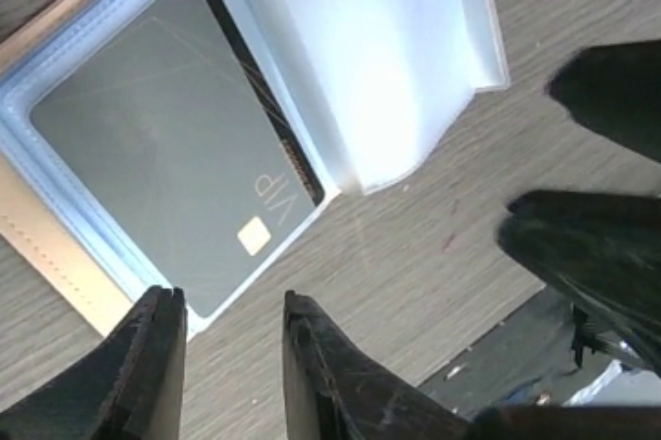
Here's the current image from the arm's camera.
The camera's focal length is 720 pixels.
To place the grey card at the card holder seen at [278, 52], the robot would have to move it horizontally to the right in the image.
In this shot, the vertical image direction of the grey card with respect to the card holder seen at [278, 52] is down.
